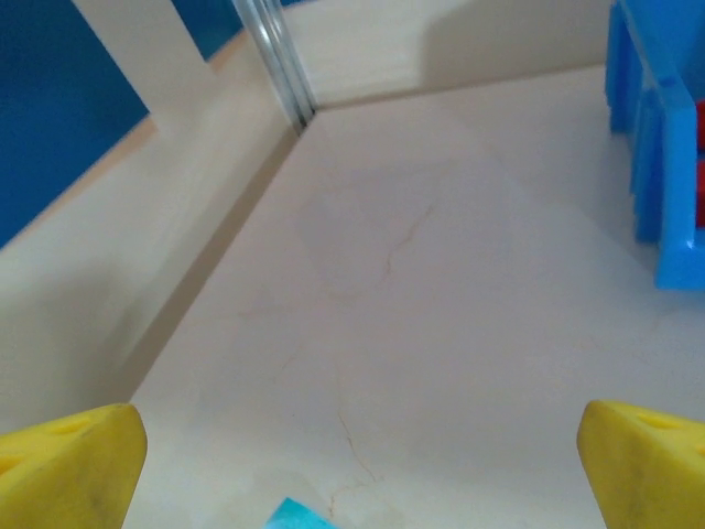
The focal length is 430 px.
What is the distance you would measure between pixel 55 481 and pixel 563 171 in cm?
39.0

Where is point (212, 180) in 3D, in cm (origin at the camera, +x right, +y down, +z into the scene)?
(-16.0, -9.5, 49.0)

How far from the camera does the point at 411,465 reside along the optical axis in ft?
0.781

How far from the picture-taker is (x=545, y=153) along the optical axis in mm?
388

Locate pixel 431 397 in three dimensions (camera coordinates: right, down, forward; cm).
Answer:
(4.8, 8.1, 26.3)

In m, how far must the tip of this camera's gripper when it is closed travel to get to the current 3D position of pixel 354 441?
0.180

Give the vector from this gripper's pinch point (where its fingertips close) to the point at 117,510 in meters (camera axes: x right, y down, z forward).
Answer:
(-0.049, 0.014, -0.008)

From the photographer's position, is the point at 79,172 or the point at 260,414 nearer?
the point at 260,414

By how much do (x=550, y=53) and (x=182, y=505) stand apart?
56.8 centimetres

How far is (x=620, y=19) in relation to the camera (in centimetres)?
31.0

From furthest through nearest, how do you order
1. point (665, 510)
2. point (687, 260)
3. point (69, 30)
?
point (69, 30) > point (687, 260) > point (665, 510)

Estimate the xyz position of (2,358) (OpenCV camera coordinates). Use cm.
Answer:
(-24.9, 6.7, 30.4)

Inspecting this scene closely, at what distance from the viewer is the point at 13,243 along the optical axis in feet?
1.015

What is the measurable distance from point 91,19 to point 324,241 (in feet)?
0.885

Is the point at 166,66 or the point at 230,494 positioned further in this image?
the point at 166,66

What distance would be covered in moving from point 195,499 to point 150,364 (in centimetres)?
15.3

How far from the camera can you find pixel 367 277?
13.84 inches

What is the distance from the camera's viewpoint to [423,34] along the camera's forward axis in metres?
0.525

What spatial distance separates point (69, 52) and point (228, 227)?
0.704 feet

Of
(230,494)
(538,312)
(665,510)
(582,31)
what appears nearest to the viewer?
(665,510)

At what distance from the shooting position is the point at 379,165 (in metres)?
0.461

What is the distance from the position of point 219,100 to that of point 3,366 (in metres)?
0.340

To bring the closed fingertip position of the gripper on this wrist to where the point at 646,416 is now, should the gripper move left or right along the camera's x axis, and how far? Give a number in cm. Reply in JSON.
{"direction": "right", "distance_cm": 5.4}

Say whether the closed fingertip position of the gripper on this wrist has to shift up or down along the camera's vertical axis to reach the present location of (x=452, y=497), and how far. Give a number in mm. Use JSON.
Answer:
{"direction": "down", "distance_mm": 85}

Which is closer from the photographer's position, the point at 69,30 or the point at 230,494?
the point at 230,494

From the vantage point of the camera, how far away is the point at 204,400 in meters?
0.316

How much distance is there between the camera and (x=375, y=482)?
0.238 m
